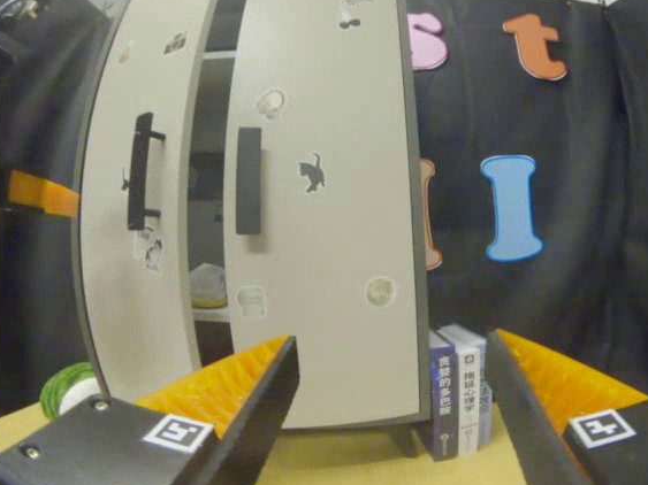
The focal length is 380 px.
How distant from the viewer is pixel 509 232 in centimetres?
85.4

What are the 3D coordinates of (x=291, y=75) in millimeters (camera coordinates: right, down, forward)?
(-54, -264, 470)

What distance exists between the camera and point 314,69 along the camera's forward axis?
0.474 metres

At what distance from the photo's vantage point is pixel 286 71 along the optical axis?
18.50 inches

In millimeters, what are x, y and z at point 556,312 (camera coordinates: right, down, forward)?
(622, 245, 856)

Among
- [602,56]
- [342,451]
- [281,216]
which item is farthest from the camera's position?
[602,56]

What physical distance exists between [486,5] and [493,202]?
2.392 feet

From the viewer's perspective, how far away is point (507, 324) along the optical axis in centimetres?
87.5

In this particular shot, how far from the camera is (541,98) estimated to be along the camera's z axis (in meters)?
0.827

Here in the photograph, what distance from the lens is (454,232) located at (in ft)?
2.871

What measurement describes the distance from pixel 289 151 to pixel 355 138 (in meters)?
0.093

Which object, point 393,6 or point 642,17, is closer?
point 393,6

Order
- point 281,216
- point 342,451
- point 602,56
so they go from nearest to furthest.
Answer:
point 281,216, point 342,451, point 602,56

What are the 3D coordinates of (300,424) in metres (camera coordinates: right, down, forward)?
(-0.045, 0.300, 0.473)

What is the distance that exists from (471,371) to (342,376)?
0.206 m

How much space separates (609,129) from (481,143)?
42.6 centimetres

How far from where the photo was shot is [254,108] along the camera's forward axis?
1.527 feet

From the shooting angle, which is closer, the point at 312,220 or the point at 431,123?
the point at 312,220

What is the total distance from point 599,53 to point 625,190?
52.5 cm

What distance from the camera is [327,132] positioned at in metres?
0.479

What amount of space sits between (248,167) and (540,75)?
2.974ft

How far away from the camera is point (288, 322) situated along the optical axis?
0.471m

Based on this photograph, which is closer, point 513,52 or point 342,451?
point 342,451
